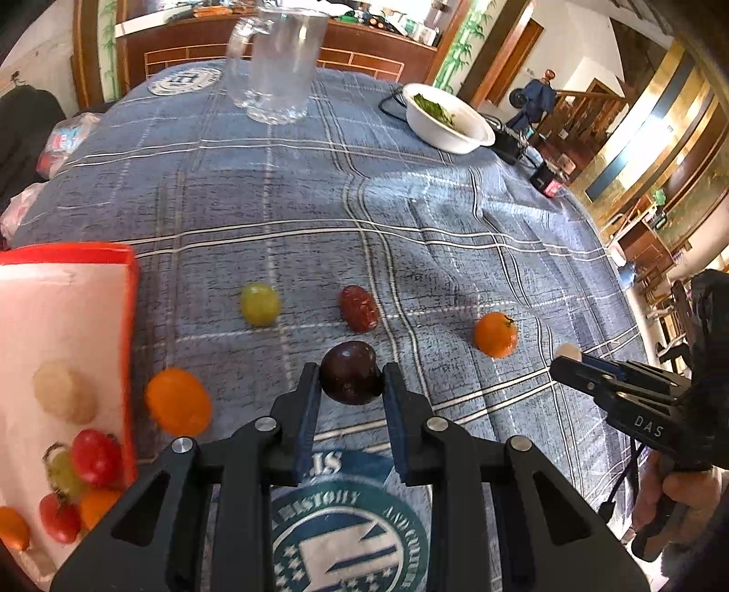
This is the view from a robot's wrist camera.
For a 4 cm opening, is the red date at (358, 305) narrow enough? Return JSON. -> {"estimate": true}
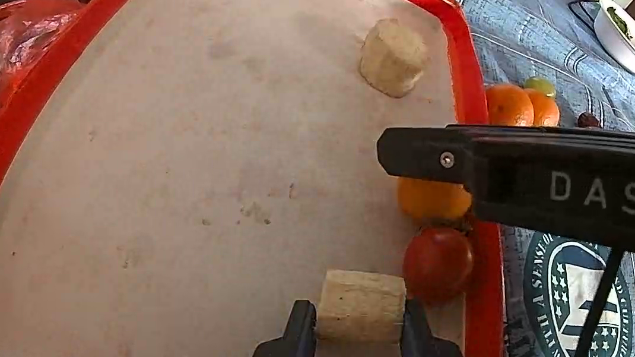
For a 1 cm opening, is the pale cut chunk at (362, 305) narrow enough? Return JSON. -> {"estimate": false}
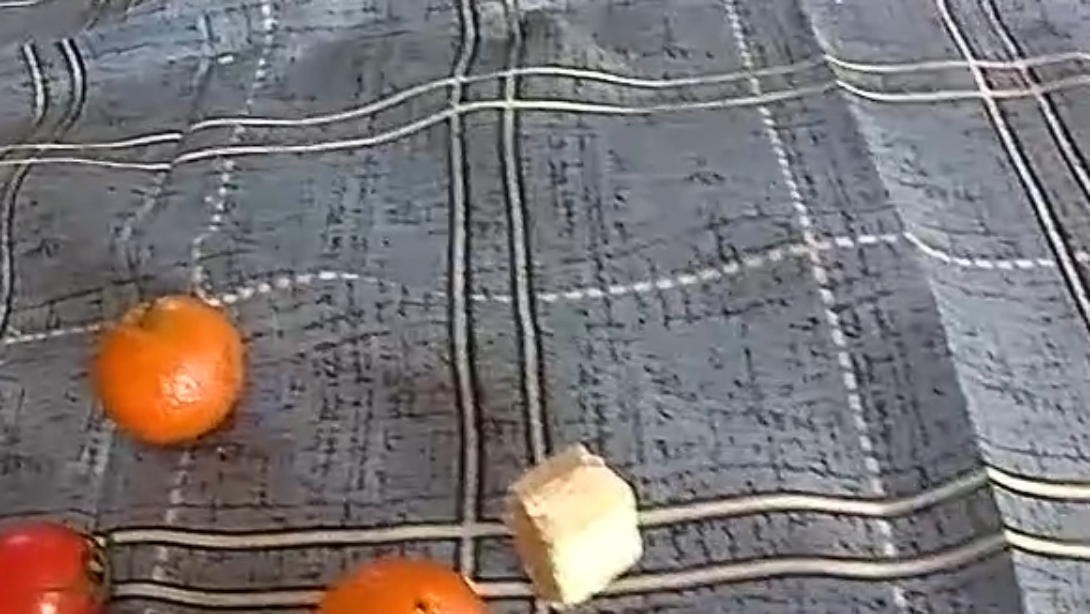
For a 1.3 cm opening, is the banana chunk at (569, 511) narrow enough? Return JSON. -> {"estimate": false}
